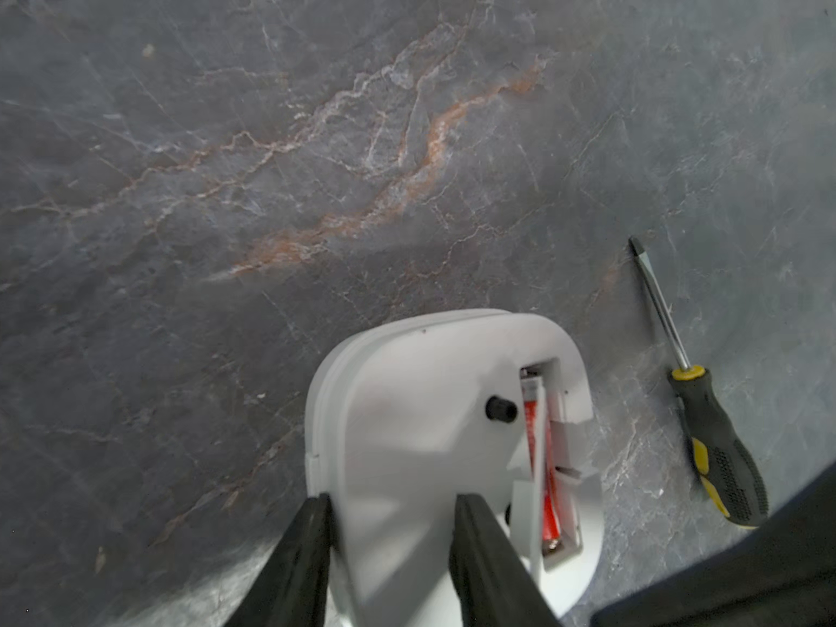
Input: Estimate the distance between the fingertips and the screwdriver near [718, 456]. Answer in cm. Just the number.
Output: 19.9
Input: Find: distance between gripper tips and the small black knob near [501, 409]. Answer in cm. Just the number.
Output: 4.2
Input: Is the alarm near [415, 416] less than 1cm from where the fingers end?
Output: no
